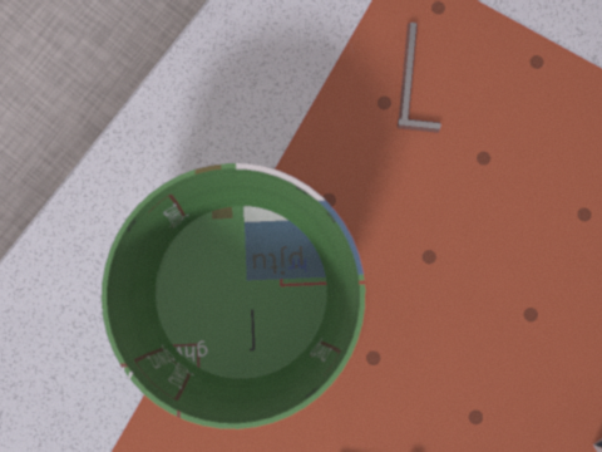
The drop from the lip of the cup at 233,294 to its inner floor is 7.5 cm.
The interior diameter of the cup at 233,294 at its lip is 9.3 cm.
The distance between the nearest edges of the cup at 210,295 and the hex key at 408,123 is 6.8 cm.
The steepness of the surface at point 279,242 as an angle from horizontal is 0°.
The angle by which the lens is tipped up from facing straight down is 6°.
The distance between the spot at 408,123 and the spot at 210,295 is 12.8 cm.
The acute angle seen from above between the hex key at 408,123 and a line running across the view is 84°.
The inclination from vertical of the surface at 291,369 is 8°.
